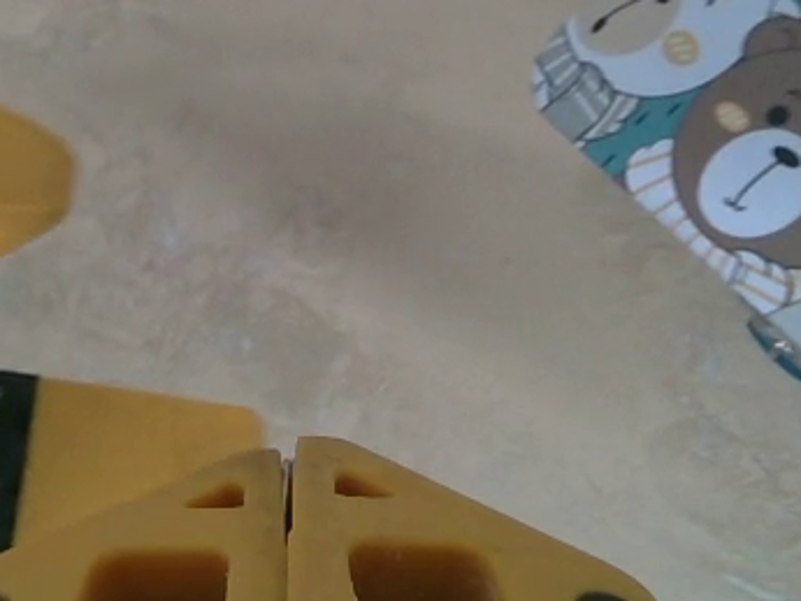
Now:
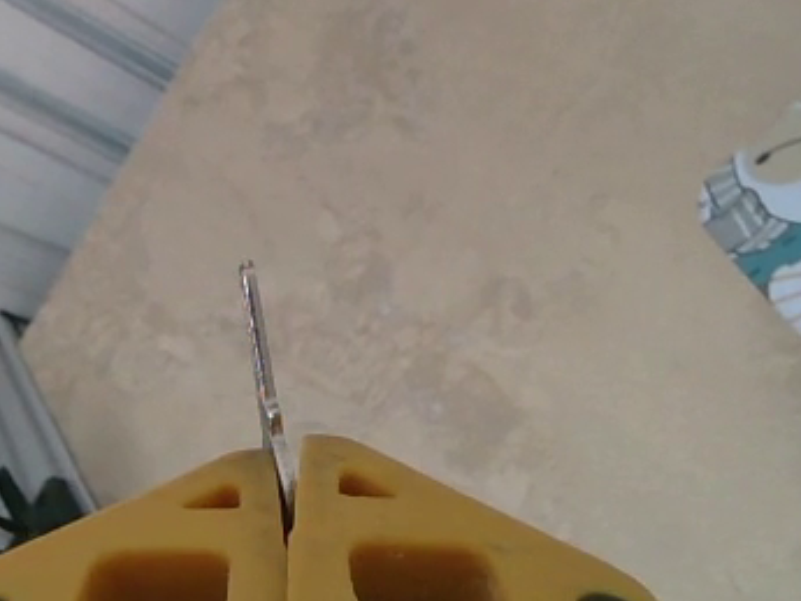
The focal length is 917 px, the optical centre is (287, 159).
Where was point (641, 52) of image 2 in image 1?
out of view
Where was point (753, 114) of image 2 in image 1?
out of view
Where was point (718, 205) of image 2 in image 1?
[555, 85]
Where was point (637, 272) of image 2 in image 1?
[447, 163]
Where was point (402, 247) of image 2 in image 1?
[179, 166]
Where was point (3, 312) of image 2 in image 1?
out of view
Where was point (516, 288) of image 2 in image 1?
[316, 198]
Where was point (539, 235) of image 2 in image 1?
[334, 134]
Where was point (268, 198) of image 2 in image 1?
hidden
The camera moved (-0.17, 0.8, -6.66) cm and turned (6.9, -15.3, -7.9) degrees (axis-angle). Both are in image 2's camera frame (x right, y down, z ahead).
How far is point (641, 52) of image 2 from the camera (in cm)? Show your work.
Match in image 1: out of view, so can't triangulate
Depth ≈ 41.0 cm
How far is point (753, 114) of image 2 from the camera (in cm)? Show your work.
Match in image 1: out of view, so can't triangulate
Depth ≈ 35.9 cm
